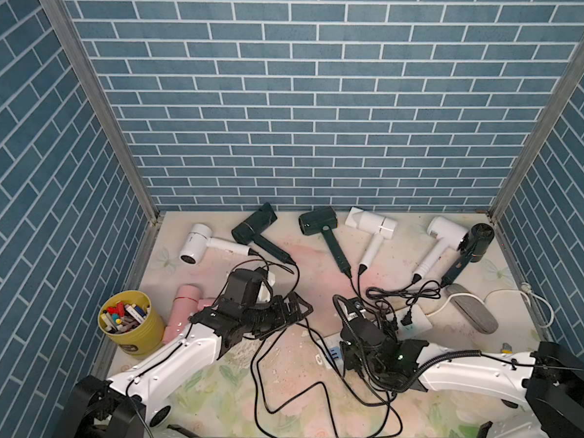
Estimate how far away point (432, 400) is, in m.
0.850
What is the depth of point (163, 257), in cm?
111.6
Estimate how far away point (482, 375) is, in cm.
51.4
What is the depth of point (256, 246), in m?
1.124
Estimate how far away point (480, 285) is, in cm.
106.9
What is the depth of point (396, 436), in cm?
79.9
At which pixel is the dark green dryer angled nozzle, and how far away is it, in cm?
(250, 231), 111.4 cm
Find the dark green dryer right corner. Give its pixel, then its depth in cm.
(473, 246), 106.8 cm
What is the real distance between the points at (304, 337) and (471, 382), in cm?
49.2
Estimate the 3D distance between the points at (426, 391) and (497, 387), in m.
0.144
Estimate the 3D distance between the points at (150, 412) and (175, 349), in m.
0.095
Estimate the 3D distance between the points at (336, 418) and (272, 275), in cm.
35.5
